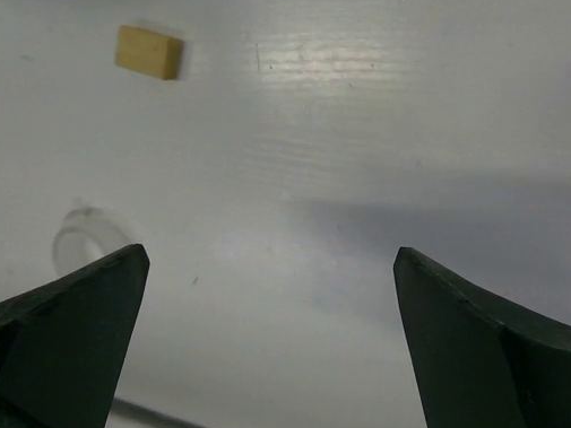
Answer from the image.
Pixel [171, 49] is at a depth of 23.3 cm.
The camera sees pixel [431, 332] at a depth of 11.2 cm.
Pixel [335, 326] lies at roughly 25.0 cm from the camera.
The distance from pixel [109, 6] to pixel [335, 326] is 22.2 cm.
